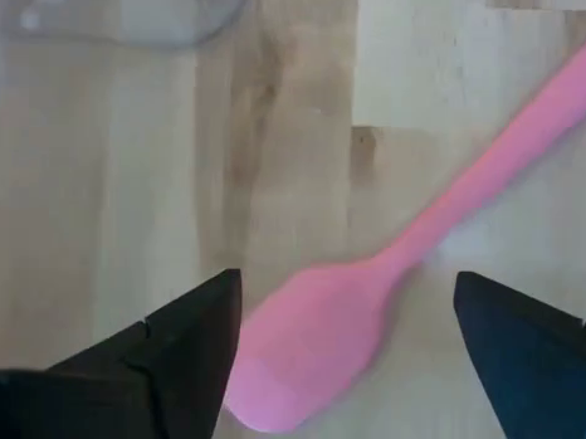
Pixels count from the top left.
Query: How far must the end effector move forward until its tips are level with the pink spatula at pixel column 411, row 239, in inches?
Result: 1.2
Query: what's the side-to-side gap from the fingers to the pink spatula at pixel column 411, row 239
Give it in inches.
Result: 0.9 to the right
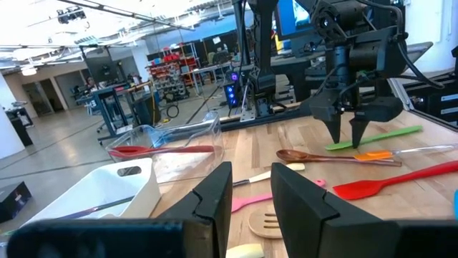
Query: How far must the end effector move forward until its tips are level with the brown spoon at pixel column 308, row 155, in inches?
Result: 10.1
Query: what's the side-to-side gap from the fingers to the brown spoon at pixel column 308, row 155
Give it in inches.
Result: 4.7 to the right
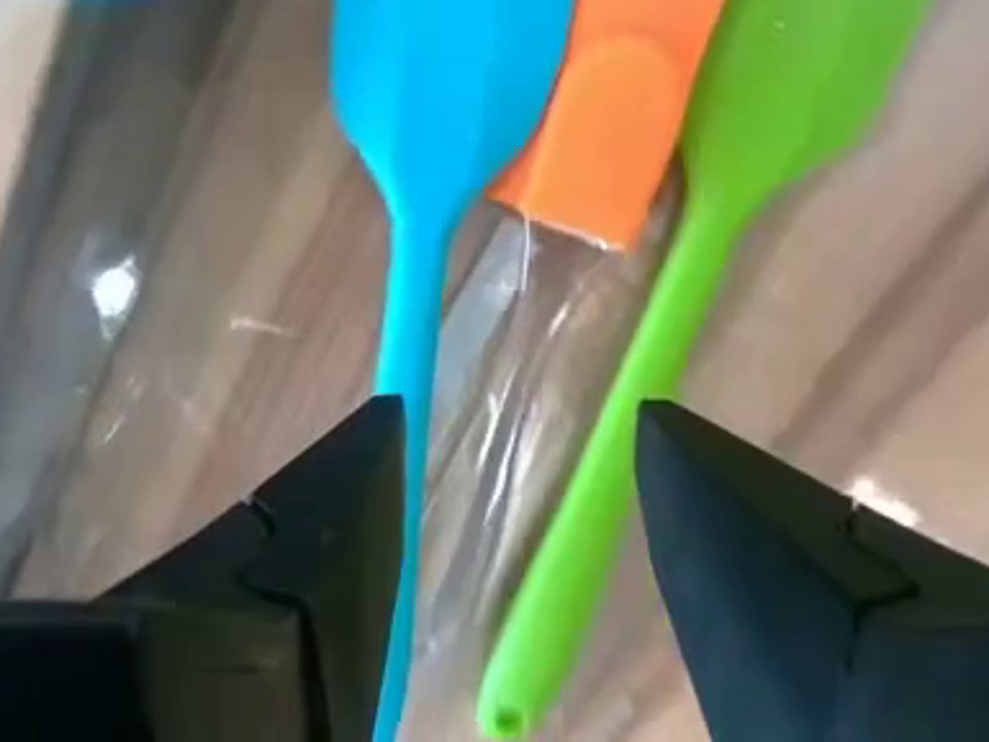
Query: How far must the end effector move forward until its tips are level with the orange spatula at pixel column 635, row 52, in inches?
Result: 1.6
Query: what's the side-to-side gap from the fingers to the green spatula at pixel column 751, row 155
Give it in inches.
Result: 1.6 to the right
